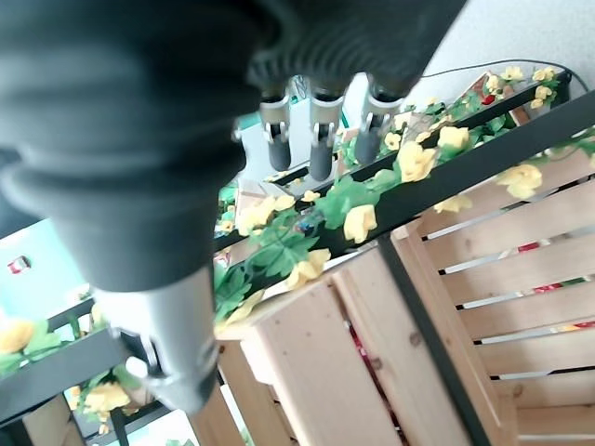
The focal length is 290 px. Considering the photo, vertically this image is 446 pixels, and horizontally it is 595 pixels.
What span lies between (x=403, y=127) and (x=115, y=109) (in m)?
1.06

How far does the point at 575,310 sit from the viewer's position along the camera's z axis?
515mm

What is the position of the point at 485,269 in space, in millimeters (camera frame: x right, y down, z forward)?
(417, 68, 608)

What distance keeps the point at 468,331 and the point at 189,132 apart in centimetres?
76.9

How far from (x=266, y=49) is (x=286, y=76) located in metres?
0.01

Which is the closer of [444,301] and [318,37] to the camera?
[318,37]

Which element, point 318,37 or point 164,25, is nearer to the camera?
point 164,25

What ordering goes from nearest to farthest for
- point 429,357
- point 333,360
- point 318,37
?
1. point 318,37
2. point 333,360
3. point 429,357

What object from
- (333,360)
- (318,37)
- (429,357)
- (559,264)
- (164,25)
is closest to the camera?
(164,25)

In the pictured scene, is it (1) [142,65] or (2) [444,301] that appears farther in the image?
(2) [444,301]

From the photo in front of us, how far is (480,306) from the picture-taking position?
0.62m

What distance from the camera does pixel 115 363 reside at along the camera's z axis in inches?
10.17

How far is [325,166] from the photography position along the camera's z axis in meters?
0.20

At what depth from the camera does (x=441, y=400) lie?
0.23 metres

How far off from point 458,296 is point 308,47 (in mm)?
722

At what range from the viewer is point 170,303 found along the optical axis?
0.07 m

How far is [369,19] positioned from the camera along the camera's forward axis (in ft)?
0.22

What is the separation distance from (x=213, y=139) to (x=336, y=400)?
0.18 metres

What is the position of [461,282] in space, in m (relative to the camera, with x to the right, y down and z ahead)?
(0.391, 0.100, 0.646)

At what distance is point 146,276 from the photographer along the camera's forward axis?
62mm

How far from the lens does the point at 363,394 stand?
198mm

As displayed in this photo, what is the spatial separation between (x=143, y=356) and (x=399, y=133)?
104.9 centimetres

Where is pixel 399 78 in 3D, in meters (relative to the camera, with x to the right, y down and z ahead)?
(0.035, -0.047, 0.088)
